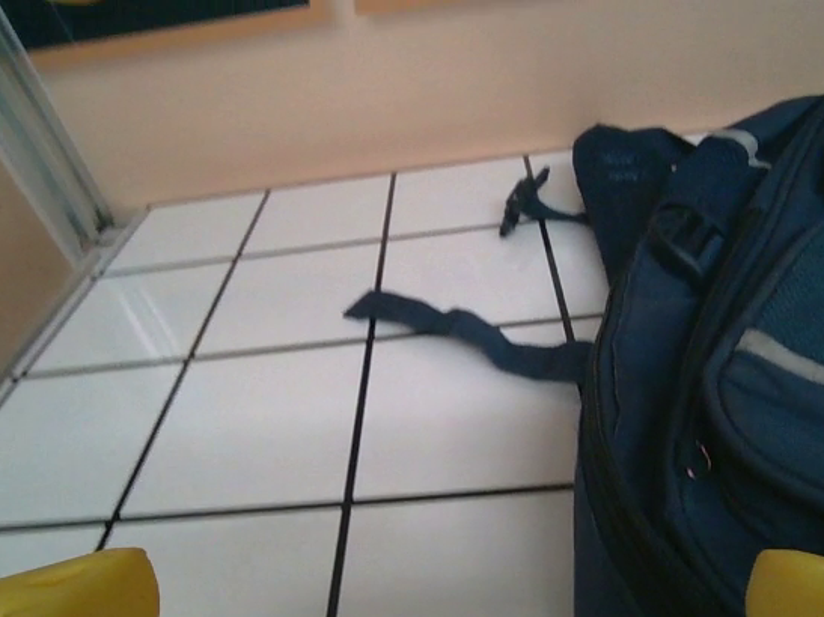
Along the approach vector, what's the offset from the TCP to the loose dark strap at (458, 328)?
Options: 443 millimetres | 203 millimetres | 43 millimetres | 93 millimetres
203 millimetres
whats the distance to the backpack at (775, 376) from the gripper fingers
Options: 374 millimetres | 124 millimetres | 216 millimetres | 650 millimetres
124 millimetres
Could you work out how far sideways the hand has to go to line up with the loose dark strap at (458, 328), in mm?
Right 7 millimetres.
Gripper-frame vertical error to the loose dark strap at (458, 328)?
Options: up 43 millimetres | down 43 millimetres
down 43 millimetres
